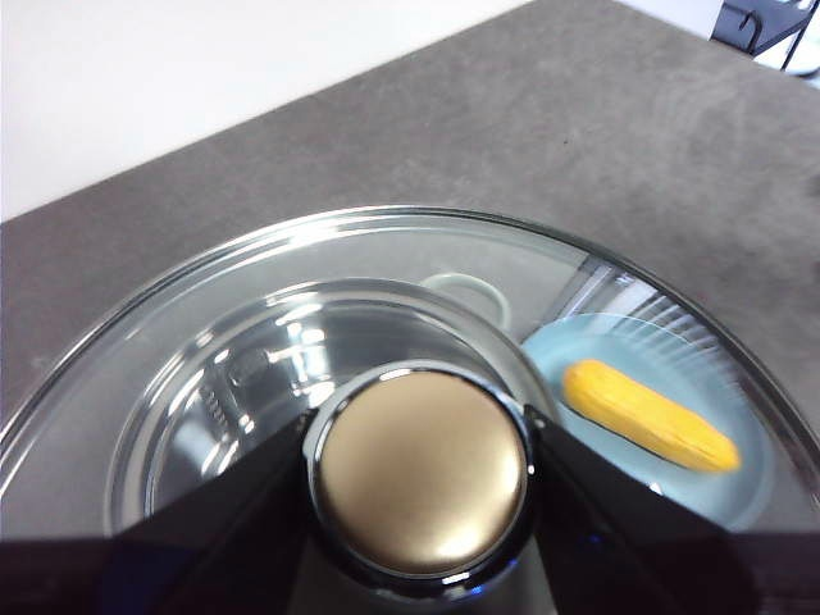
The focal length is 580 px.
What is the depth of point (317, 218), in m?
0.213
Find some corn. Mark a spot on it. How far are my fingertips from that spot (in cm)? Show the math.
Where the fingertips would meet: at (419, 425), depth ≈ 13.3 cm
Corn: at (602, 393), depth ≈ 46.0 cm
Forward = object depth - fingertip depth = 46.0 - 13.3 = 32.7 cm
Right of the fingertips ≈ 14.5 cm
Down from the fingertips ≈ 4.1 cm
Total distance = √(forward² + right² + down²) = √(32.7² + 14.5² + 4.1²) = 36.0 cm
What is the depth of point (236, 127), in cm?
74.2
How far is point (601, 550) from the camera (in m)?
0.085
